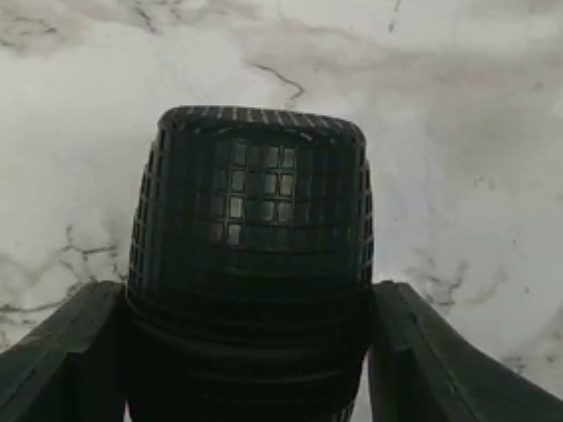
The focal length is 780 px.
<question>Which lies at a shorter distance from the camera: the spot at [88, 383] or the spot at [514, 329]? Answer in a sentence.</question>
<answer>The closer one is the spot at [88, 383].</answer>
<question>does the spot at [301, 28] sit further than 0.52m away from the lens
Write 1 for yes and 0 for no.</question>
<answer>0</answer>
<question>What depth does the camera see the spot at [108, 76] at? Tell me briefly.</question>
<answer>Roughly 0.202m from the viewpoint.</answer>
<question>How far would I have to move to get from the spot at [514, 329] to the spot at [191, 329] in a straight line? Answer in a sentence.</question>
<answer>It's about 0.120m.</answer>
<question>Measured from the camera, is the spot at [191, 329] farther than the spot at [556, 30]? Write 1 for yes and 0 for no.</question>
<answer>0</answer>
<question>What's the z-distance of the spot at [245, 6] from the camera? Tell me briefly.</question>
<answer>Roughly 0.209m.</answer>
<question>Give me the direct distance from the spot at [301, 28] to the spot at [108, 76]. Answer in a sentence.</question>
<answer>I'd say 0.053m.</answer>
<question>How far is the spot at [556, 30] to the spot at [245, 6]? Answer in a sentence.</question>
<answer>It comes to 0.089m.</answer>
